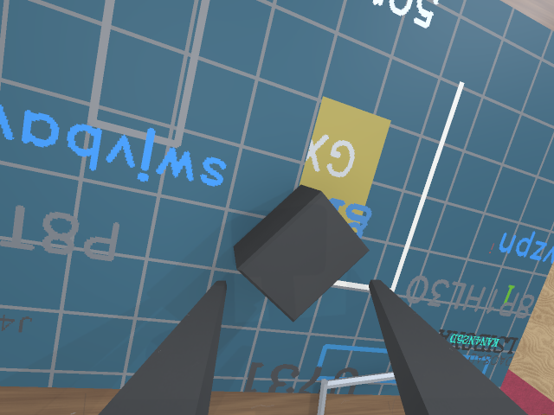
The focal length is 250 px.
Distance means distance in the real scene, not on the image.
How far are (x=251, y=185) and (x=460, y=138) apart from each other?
13.7cm

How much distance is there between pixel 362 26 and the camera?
134mm

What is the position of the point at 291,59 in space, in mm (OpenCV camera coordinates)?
(7, -77, 130)

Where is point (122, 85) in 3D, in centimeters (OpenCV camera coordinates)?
(-7.1, -5.7, 11.6)

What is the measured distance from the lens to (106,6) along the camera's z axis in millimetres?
109

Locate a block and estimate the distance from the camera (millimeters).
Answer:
[299, 251], 114 millimeters

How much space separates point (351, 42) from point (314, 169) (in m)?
0.069

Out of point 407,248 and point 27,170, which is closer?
point 27,170

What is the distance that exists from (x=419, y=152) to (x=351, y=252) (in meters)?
0.085

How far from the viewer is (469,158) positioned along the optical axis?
0.165m

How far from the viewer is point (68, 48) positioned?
109mm

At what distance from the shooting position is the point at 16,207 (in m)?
0.116

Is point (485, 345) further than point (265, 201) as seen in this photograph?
Yes

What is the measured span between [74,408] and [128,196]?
12.5 centimetres

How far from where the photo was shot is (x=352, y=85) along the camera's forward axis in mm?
139

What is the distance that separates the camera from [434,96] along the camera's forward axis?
5.96 inches

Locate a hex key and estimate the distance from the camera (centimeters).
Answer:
[349,382], 17.3 centimeters

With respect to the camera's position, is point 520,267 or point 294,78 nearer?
point 294,78

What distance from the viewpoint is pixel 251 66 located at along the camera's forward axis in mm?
126
